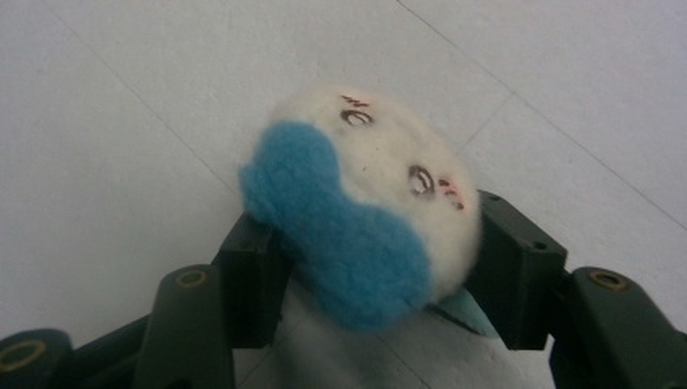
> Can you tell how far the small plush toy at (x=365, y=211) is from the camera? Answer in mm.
72 mm.
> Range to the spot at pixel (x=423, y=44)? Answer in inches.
4.9 in.
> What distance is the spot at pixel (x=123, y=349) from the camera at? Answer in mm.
60 mm.
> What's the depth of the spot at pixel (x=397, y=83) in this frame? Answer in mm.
122 mm.
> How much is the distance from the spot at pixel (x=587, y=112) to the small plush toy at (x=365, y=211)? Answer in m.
0.099 m.
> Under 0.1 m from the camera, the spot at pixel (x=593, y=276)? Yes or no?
Yes.
